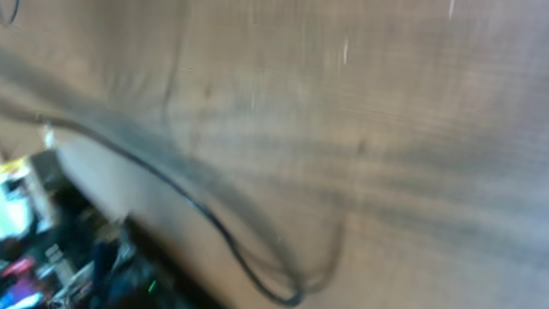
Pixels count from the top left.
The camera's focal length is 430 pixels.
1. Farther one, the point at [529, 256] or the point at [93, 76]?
Probably the point at [93, 76].
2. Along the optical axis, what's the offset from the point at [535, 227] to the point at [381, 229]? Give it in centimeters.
by 5 centimetres
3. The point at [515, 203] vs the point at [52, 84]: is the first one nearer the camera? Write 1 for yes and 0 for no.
1
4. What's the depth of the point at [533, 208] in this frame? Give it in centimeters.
I'd say 13 centimetres.
